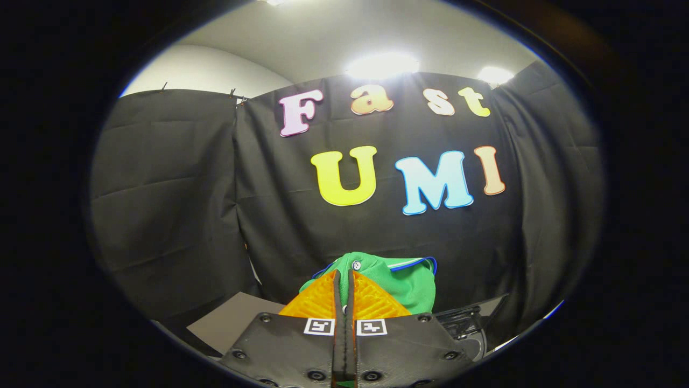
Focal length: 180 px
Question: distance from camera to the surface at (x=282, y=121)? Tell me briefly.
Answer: Close to 86.3 cm.

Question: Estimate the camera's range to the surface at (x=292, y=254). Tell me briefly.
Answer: I'd estimate 89.0 cm.

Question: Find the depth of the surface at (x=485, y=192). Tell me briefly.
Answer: The surface at (x=485, y=192) sits about 72.3 cm away.

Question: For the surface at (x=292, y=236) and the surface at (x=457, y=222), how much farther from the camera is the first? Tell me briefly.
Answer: The surface at (x=292, y=236) sits 13.4 cm further back.

